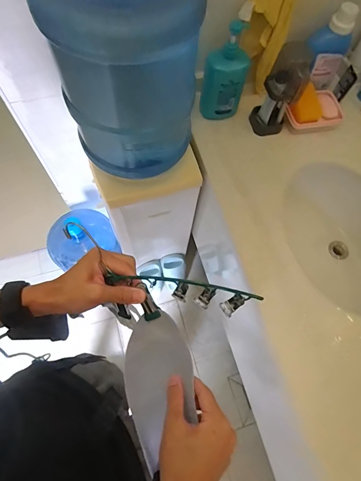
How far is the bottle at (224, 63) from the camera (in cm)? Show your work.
Edges: (240, 20), (210, 119)
True size ≈ 25.6 cm
Size in the image = √((240 − 210)² + (119 − 20)²) = 103 px
Focal length ≈ 300 px
Distance from the camera = focal length × true size / size in the image = 300 × 25.6 / 103 = 74.6 cm
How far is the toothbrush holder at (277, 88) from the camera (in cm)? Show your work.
Edges: (306, 44), (258, 135)
True size ≈ 25.3 cm
Size in the image = √((306 − 258)² + (135 − 44)²) = 103 px
Distance from the camera = focal length × true size / size in the image = 300 × 25.3 / 103 = 73.7 cm
